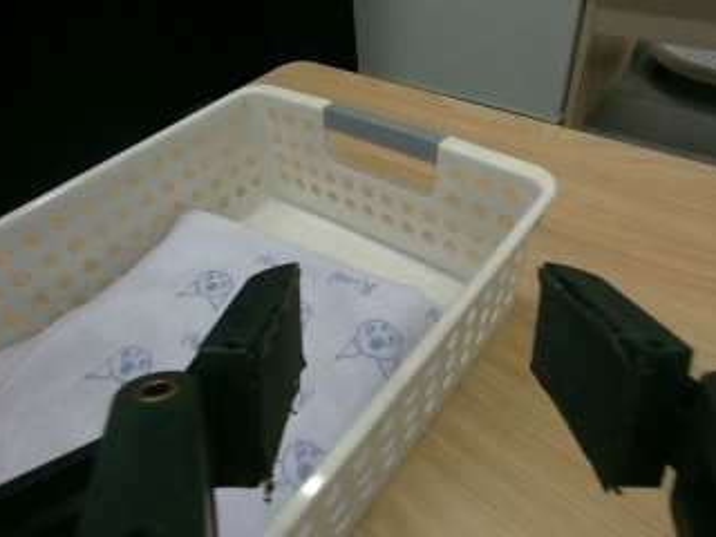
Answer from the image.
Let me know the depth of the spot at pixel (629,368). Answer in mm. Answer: 68 millimeters.
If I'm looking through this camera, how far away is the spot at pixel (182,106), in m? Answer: 1.03 meters.
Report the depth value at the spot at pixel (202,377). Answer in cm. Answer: 7 centimeters.
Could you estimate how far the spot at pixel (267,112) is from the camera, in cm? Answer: 31 centimeters.
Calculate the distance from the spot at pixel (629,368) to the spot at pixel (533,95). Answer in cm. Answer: 143 centimeters.
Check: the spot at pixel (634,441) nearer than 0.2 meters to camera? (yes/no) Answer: Yes.
